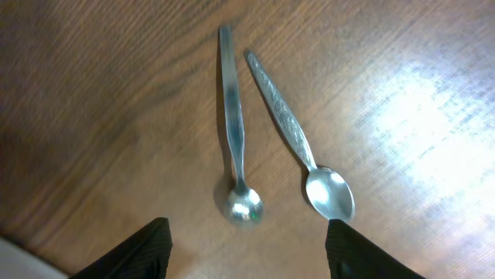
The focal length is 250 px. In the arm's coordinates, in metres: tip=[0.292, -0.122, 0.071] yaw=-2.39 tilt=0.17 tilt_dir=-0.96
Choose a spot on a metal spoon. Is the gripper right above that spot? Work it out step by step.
Metal spoon: pixel (327, 187)
Where the gripper would land: (243, 159)
Gap right in the picture ≈ 0.059 m
Gap up in the picture ≈ -0.020 m
Picture right, in the arm's axes = (cos(yaw), sin(yaw)) = (cos(-2.39), sin(-2.39)) = (-0.731, -0.683)
Picture up, in the arm's axes = (-sin(yaw), cos(yaw)) = (0.683, -0.731)
Move = gap right × picture right + gap up × picture up = 0.059 × (-0.731, -0.683) + (-0.020) × (0.683, -0.731) = (-0.057, -0.026) m
New position = tip + move = (0.292, -0.122) + (-0.057, -0.026) = (0.235, -0.148) m
Length of the move = √((-0.057)² + (-0.026)²) = 0.063 m
Lined up (within 0.02 m)? 0.063 ≥ 0.02, so no
